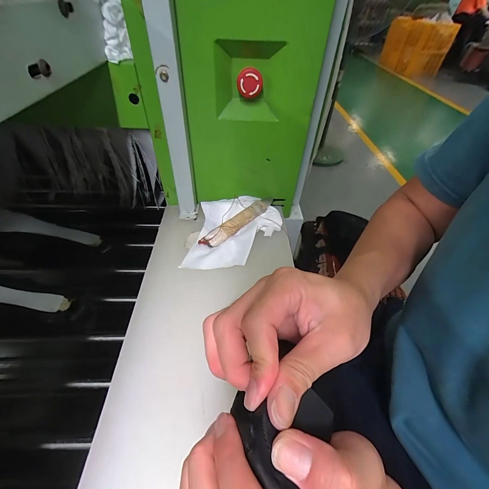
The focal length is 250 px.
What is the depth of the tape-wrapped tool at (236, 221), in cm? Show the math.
Edges: (204, 245), (271, 198)
Real size across the view ≈ 15.1 cm
Size in pixels = √((271 - 204)² + (245 - 198)²) = 82 px
Distance from the camera = focal length · real size / size in pixels = 250 · 15.1 / 82 = 46.0 cm
